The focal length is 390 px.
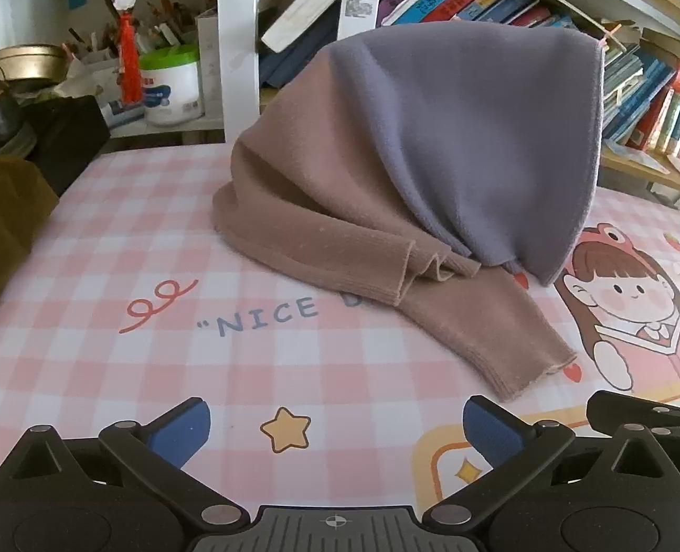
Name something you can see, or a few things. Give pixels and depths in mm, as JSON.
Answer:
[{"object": "desk", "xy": [74, 311], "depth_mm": 229}, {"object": "red tassel", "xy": [128, 59], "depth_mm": 353}]

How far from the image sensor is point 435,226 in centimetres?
27.7

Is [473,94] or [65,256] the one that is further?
[65,256]

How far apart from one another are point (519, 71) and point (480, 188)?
89 mm

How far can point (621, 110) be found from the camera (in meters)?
0.470

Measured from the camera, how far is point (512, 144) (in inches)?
9.60

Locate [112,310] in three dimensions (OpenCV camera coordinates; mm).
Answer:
(-154, 21, 233)

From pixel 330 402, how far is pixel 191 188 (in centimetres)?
25.1

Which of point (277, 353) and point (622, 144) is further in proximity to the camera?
point (622, 144)

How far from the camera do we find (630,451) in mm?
68

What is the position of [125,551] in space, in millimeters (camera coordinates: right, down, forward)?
(-33, 41, 42)

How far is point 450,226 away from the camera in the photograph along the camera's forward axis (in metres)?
0.279

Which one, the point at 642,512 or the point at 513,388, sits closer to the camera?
the point at 642,512

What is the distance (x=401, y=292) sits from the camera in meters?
0.252

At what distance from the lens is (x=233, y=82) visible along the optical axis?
0.376 metres

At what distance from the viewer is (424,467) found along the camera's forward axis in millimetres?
177

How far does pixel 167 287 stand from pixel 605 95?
632 mm

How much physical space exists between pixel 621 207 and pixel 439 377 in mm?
414
